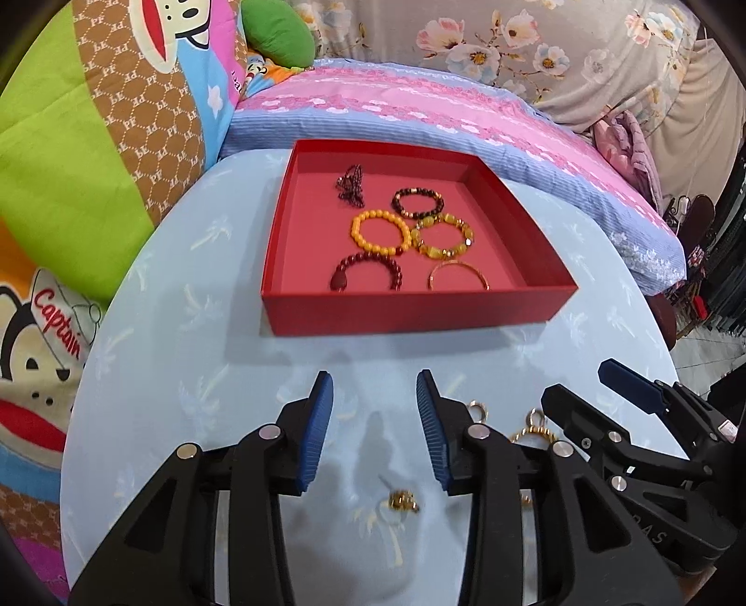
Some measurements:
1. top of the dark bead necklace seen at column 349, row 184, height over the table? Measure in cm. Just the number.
2.3
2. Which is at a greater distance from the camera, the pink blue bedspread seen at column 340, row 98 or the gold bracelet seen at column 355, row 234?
pink blue bedspread
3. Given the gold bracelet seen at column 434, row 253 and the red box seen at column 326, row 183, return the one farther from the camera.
red box
